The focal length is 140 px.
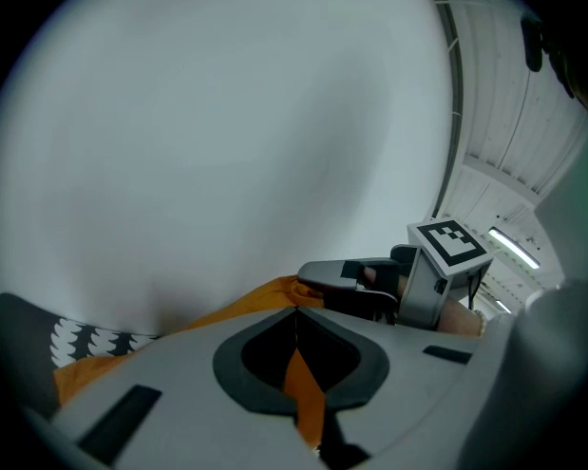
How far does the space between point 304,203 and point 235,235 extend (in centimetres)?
11.5

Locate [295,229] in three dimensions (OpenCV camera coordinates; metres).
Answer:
(0.003, -0.010, 0.239)

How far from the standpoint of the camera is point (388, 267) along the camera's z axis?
0.105 metres

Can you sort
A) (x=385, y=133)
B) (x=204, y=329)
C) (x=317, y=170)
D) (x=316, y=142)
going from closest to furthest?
(x=204, y=329)
(x=316, y=142)
(x=317, y=170)
(x=385, y=133)

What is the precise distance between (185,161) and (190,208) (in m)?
0.049

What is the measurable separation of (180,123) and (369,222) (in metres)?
0.461

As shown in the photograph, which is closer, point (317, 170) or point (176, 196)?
point (176, 196)

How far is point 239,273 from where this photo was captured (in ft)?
0.712

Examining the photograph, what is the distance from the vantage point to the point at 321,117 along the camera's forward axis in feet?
0.527

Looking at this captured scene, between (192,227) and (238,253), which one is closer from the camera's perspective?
(192,227)

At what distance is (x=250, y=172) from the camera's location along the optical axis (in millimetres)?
153

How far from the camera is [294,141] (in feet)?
0.528

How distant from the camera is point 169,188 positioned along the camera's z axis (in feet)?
0.367

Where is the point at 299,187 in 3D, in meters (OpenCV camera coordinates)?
(0.008, -0.069, 0.202)

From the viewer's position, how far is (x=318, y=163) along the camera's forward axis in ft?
0.651

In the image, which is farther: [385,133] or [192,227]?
[385,133]

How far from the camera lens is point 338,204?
0.898ft

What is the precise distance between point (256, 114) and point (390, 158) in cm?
36.2

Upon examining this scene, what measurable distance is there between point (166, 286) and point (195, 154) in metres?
0.173

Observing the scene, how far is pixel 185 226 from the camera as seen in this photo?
0.140 metres

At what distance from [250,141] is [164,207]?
0.371ft

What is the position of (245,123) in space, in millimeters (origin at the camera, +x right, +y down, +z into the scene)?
(-50, -115, 122)

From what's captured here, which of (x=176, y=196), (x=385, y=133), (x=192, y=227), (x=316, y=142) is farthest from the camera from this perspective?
(x=385, y=133)
